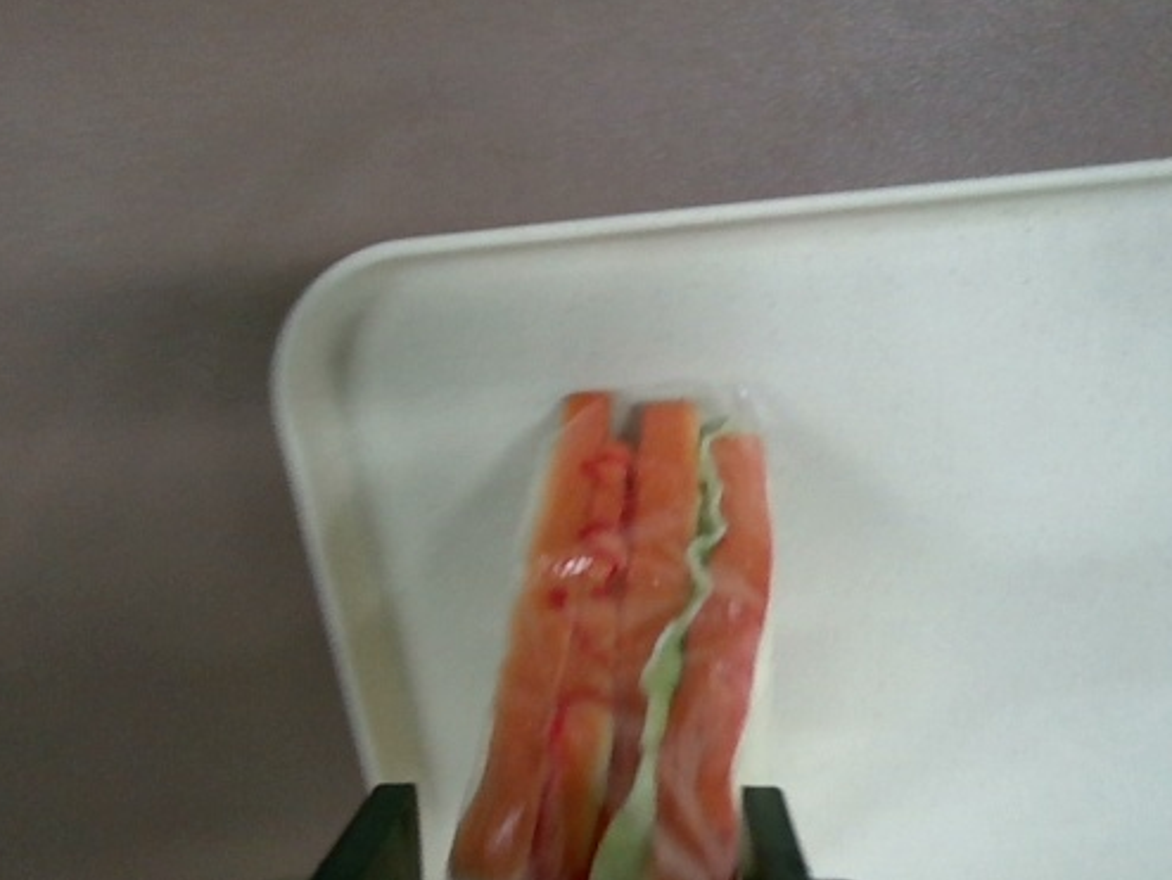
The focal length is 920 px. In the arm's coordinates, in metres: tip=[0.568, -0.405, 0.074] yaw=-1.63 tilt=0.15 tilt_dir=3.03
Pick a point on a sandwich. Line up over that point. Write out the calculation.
Sandwich: pixel (634, 660)
Where the gripper would land: (583, 824)
Gap right in the image ≈ 0.010 m
Gap up in the image ≈ 0.034 m
Image right, in the arm's axes = (cos(yaw), sin(yaw)) = (cos(-1.63), sin(-1.63)) = (-0.059, -0.998)
Image up, in the arm's axes = (-sin(yaw), cos(yaw)) = (0.998, -0.059)
Move = gap right × image right + gap up × image up = 0.010 × (-0.059, -0.998) + 0.034 × (0.998, -0.059) = (0.033, -0.012) m
Target = tip + move = (0.568, -0.405) + (0.033, -0.012) = (0.601, -0.417) m
Length of the move = √(0.033² + (-0.012)²) = 0.035 m
Lined up before the move (within 0.02 m)? 0.035 ≥ 0.02, so no
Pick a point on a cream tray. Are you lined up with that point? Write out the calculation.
Cream tray: pixel (1073, 423)
Where the gripper would land: (583, 824)
Gap right in the image ≈ 0.111 m
Gap up in the image ≈ 0.057 m
Image right, in the arm's axes = (cos(yaw), sin(yaw)) = (cos(-1.63), sin(-1.63)) = (-0.059, -0.998)
Image up, in the arm's axes = (-sin(yaw), cos(yaw)) = (0.998, -0.059)
Move = gap right × image right + gap up × image up = 0.111 × (-0.059, -0.998) + 0.057 × (0.998, -0.059) = (0.050, -0.114) m
Target = tip + move = (0.568, -0.405) + (0.050, -0.114) = (0.618, -0.519) m
Length of the move = √(0.050² + (-0.114)²) = 0.124 m
Lined up (within 0.02 m)? 0.124 ≥ 0.02, so no
